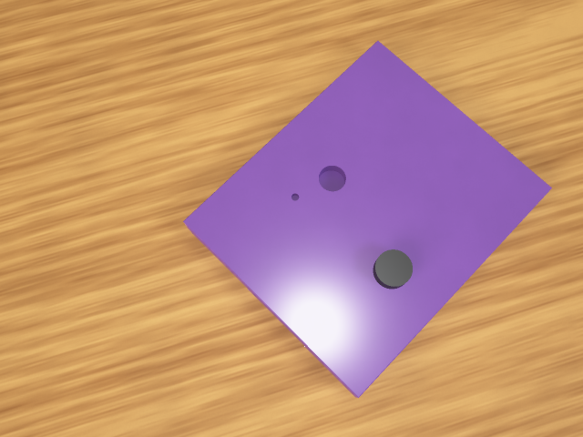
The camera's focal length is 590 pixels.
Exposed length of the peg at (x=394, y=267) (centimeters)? 1
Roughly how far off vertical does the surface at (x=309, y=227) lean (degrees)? 90
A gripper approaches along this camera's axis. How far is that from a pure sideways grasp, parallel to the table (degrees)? 75
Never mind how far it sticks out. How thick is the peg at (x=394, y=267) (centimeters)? 2
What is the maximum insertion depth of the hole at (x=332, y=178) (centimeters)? 1
